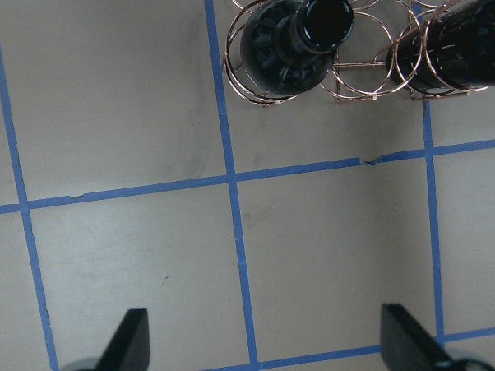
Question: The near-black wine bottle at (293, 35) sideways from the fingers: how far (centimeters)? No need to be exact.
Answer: right: 2 cm

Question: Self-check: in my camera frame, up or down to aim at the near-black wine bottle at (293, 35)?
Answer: up

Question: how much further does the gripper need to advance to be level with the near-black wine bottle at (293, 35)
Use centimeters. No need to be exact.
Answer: 6 cm

